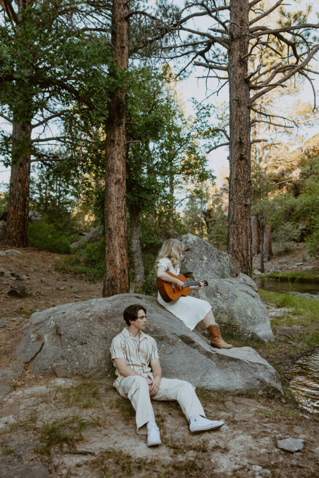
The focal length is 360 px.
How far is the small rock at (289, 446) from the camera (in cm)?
310.2
